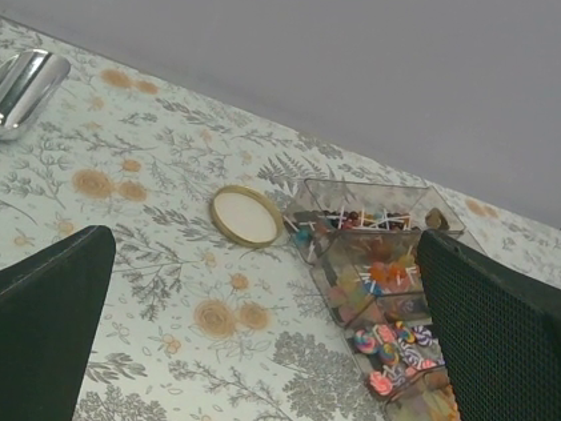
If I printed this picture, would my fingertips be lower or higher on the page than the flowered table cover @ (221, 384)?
higher

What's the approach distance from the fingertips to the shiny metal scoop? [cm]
28cm

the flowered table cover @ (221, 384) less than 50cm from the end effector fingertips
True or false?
true

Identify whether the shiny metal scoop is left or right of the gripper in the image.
left

